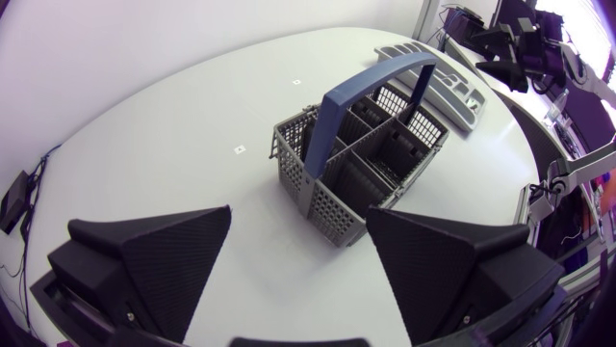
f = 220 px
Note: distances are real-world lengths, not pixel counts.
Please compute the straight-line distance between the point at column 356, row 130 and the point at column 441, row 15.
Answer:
About 152.6 centimeters
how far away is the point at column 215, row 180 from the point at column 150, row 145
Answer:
About 18.1 centimeters
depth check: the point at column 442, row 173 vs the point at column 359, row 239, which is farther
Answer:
The point at column 442, row 173
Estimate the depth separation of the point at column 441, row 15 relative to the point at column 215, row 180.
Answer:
About 71.3 centimeters
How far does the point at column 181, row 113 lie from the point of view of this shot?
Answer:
About 42.9 centimeters
